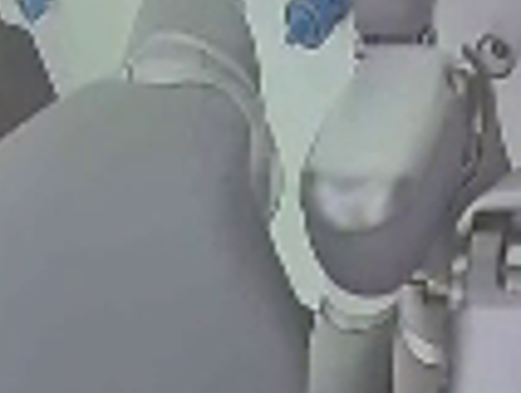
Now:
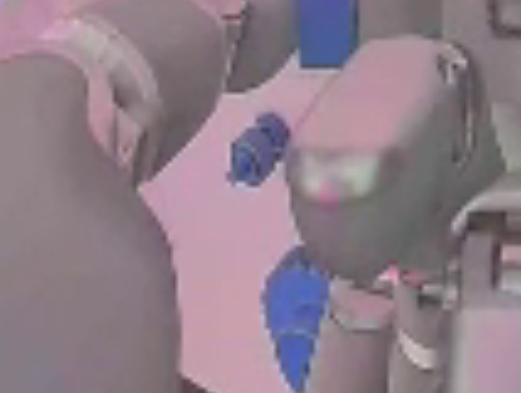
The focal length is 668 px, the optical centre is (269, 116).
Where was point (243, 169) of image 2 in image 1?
[300, 31]
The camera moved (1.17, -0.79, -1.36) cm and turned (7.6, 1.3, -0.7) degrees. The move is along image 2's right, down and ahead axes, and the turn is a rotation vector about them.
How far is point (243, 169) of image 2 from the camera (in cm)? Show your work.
Same point in image 1: (300, 31)
Lens distortion: too large to triangulate
Depth by eye: about 19.5 cm
